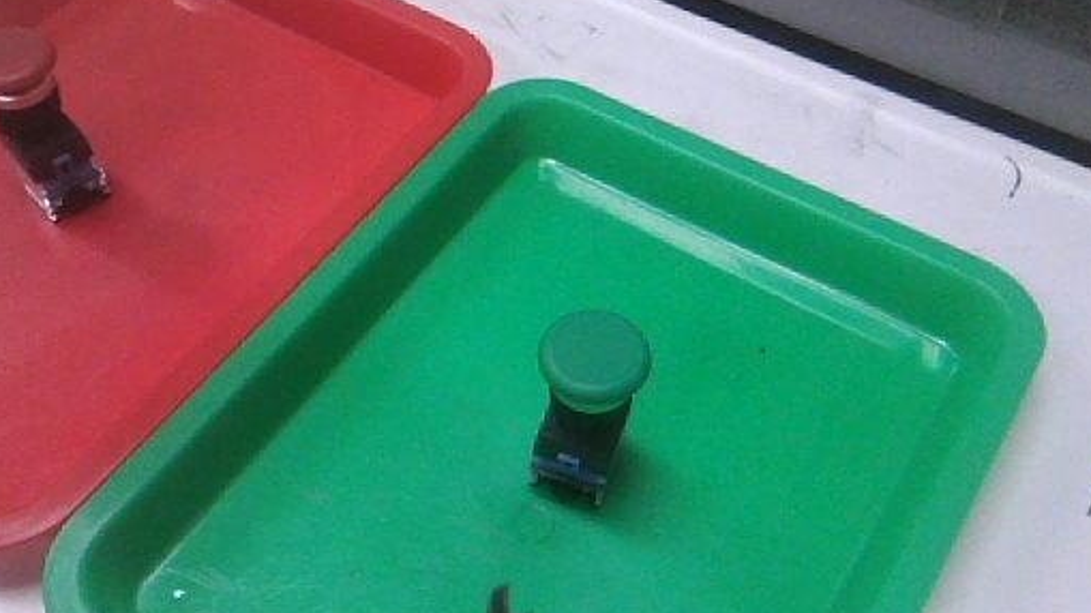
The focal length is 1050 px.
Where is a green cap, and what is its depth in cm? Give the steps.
Pixel: (594, 354)
Edge pixels: (557, 322), (629, 395)
Span in pixels = sqrt((629 - 557)^2 + (395 - 322)^2) = 103 px
Actual span ≈ 3.6 cm
Distance = focal length * actual span / span in pixels = 1050 * 3.6 / 103 = 36.7 cm
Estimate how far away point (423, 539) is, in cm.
39.8
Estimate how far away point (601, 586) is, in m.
0.388
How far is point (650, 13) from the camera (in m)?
0.566
